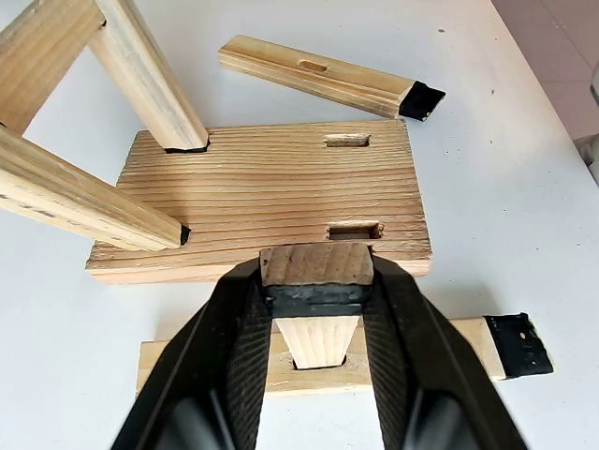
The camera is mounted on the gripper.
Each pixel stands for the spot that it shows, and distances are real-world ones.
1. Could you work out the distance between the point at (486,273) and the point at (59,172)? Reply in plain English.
Close to 0.244 metres.
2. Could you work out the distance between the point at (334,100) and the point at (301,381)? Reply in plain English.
Close to 0.248 metres.
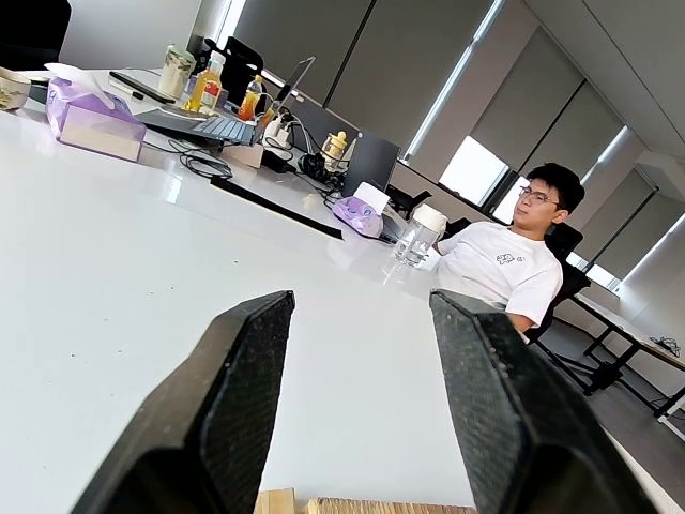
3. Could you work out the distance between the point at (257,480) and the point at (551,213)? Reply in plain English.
Close to 1.201 metres.
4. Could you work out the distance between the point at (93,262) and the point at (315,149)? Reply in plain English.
Close to 1.230 metres.
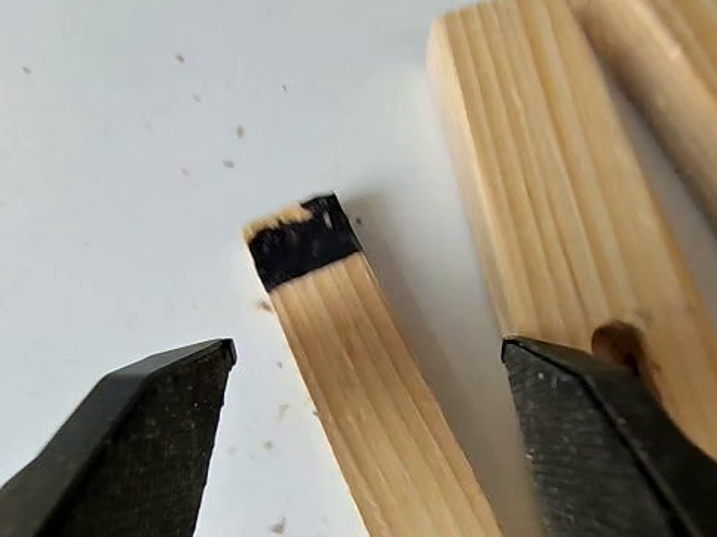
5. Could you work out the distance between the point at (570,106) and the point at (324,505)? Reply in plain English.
Close to 0.112 metres.
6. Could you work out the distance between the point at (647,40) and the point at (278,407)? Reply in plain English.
Close to 0.130 metres.
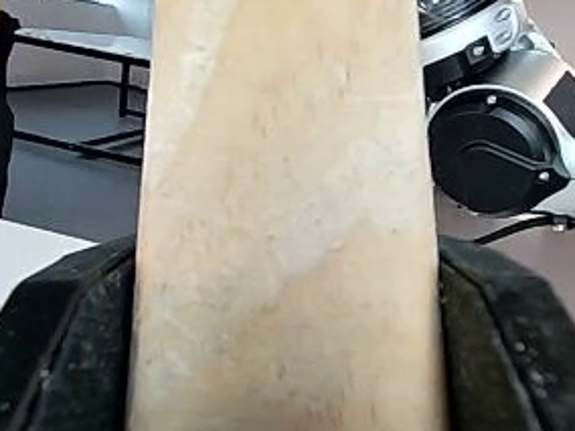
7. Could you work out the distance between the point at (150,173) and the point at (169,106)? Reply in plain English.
Close to 0.009 metres.
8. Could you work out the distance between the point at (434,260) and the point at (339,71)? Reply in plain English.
Close to 0.027 metres.
